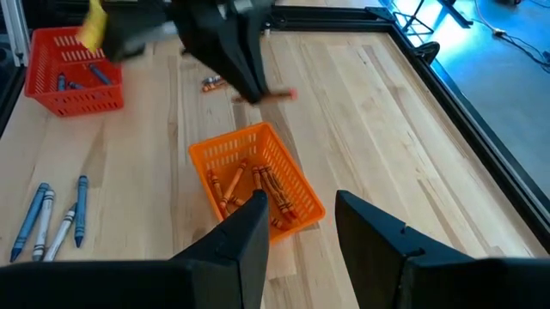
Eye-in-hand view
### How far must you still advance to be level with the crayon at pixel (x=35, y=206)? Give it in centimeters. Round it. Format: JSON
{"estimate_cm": 18}

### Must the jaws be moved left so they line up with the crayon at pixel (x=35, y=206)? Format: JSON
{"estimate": true}

